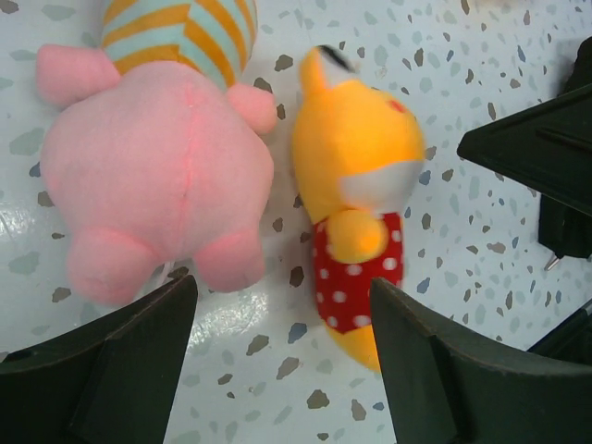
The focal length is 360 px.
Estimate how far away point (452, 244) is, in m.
0.357
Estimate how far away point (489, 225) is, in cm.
38.6
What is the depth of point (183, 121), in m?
0.162
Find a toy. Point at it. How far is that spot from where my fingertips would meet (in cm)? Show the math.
Where the fingertips would meet: pixel (281, 284), depth ≈ 14.8 cm
Toy: pixel (157, 166), depth ≈ 15.6 cm
Ahead = object depth − fingertip depth = 15.6 − 14.8 = 0.8 cm
Right of the fingertips ≈ -5.4 cm
Down from the fingertips ≈ -5.0 cm
Total distance = √(ahead² + right² + down²) = √(0.8² + (-5.4)² + (-5.0)²) = 7.4 cm
